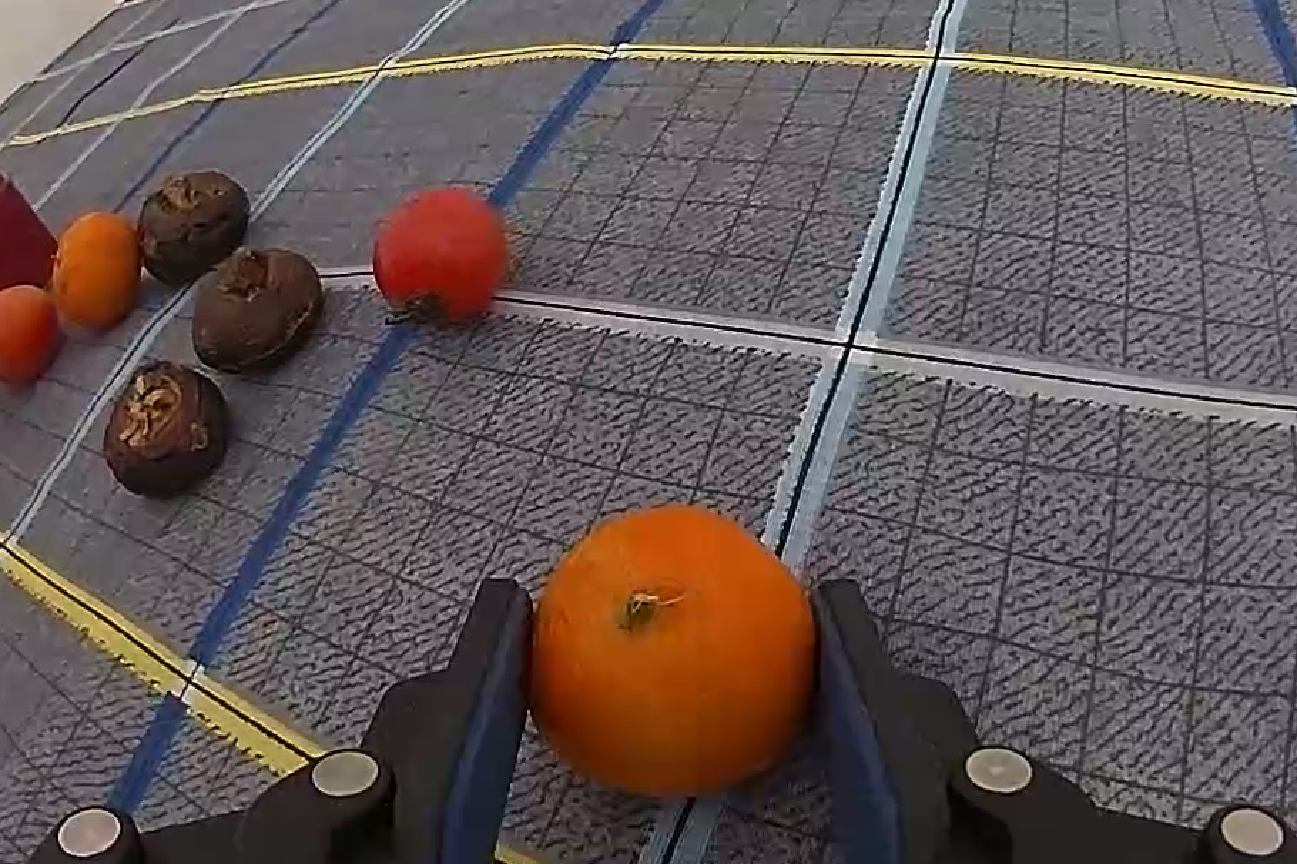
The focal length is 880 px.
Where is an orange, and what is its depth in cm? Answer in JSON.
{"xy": [674, 648], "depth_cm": 9.9}
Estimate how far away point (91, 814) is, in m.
0.06
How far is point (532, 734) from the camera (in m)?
0.13
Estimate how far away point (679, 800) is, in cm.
11.7
